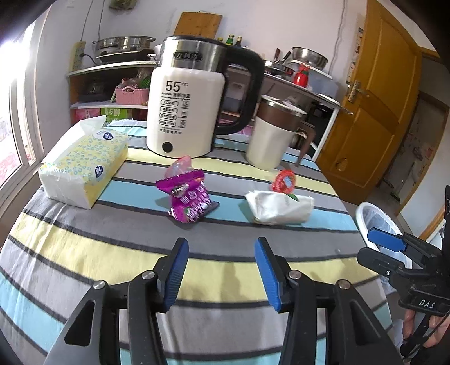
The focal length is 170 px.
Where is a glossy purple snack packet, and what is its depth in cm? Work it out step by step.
Position in the image: (191, 202)
Edge pixels: (178, 174), (198, 219)
Apparent size = √((198 - 178)² + (219 - 174)²) = 49 px
Physical size ≈ 5.6 cm
Depth = focal length · physical size / apparent size = 170 · 5.6 / 49 = 19.4 cm
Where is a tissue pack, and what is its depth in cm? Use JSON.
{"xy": [75, 179], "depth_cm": 14.4}
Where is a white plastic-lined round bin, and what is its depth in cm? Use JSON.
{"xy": [369, 216], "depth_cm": 36.5}
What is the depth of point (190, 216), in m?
0.182
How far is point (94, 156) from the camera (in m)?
0.175
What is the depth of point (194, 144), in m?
0.299
